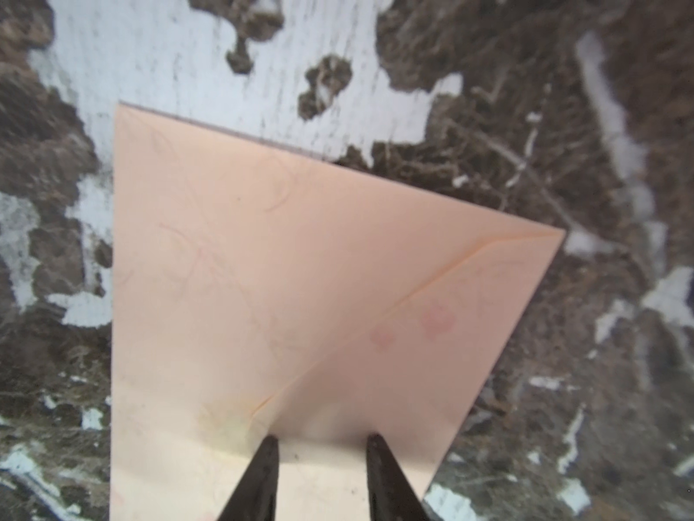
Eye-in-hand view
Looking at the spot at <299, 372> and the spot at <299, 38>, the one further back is the spot at <299, 372>.
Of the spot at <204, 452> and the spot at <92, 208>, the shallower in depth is the spot at <92, 208>.
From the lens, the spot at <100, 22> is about 2.5 in away.
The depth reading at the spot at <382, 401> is 3.6 in.
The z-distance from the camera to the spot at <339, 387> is 3.5 in.
